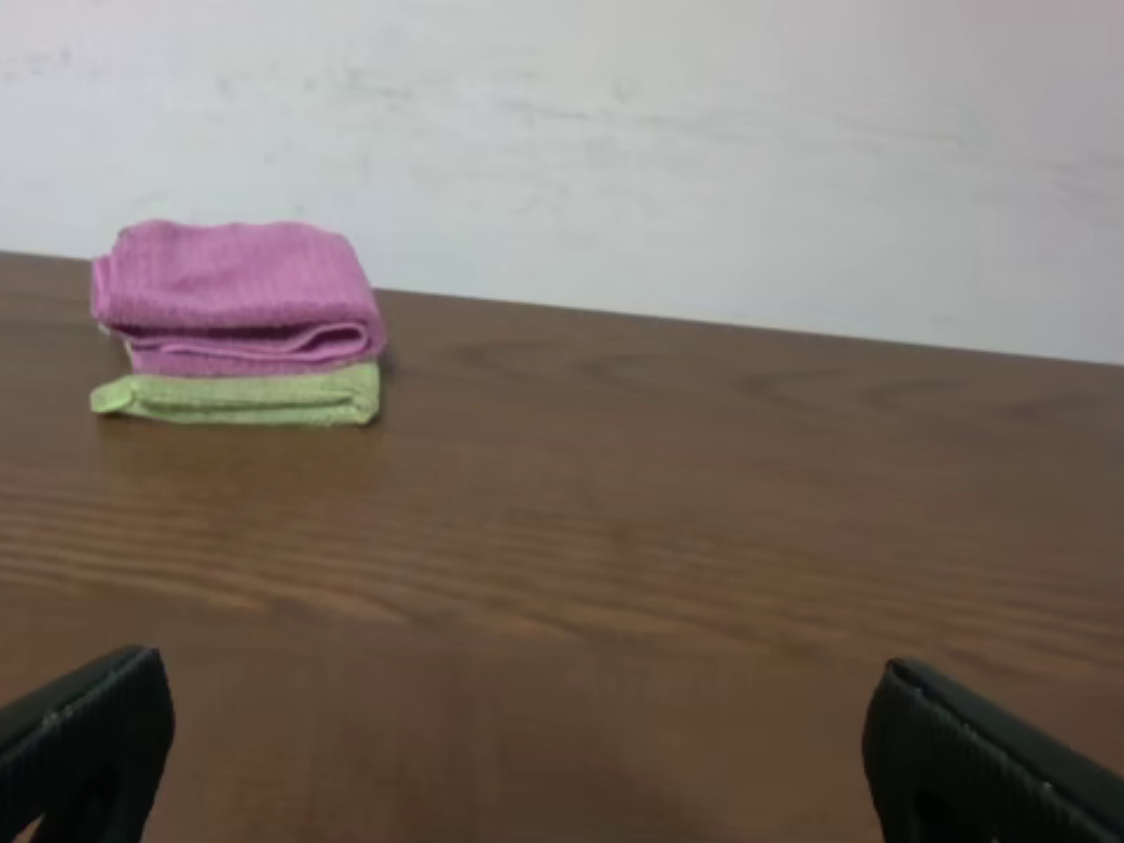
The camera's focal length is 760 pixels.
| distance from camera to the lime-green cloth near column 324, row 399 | 17 inches. |
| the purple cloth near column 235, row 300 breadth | 6 inches. |
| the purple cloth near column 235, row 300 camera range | 17 inches. |
